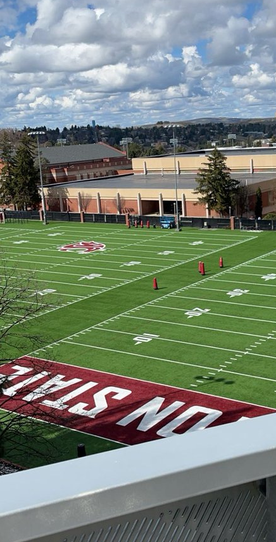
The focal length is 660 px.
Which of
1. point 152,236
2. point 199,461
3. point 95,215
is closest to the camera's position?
point 199,461

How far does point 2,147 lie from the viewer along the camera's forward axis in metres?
75.0

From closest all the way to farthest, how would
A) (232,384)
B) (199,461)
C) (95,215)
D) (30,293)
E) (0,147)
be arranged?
(199,461), (232,384), (30,293), (95,215), (0,147)

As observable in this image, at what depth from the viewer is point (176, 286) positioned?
1295 inches

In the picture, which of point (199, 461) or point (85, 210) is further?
point (85, 210)

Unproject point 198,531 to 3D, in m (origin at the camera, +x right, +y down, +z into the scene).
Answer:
(0.25, 1.06, 2.68)

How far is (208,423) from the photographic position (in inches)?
686

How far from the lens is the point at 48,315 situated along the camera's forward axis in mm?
29076

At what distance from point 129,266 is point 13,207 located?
38093 millimetres

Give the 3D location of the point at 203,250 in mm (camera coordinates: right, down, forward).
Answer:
(4151, -1285, 41626)

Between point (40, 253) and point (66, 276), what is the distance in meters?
8.22

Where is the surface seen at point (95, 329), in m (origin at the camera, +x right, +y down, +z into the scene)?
(-1.73, 2.38, 26.71)

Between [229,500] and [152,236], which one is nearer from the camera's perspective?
[229,500]

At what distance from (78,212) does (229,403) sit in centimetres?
4866

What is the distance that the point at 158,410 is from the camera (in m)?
18.6

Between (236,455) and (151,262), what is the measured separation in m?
36.5

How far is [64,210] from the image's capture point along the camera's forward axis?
227 feet

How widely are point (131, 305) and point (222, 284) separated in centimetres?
533

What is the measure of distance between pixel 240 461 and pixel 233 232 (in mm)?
46592

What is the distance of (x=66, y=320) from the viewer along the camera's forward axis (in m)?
28.3

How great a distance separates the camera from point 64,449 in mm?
16879

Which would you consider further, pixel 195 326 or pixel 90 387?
pixel 195 326

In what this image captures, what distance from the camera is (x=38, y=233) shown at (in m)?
54.3
